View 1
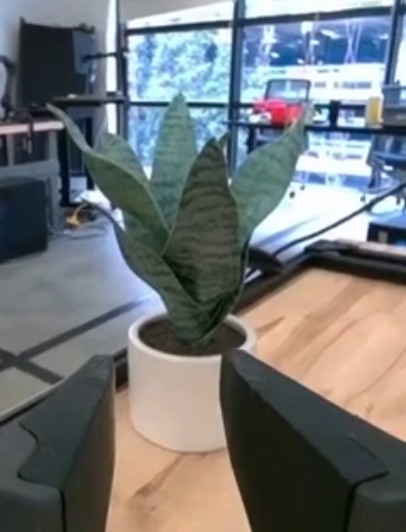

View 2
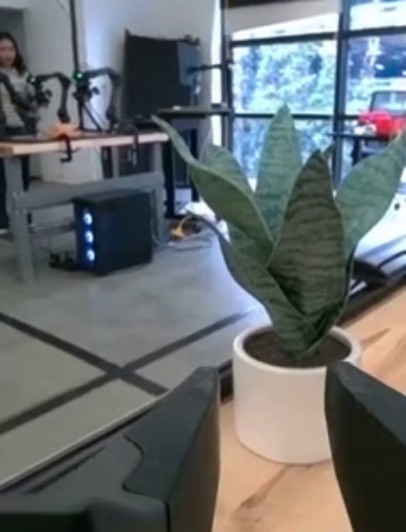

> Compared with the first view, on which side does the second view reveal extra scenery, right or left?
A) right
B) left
B
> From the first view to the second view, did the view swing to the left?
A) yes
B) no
A
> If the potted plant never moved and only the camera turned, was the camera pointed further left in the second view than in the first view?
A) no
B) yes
B
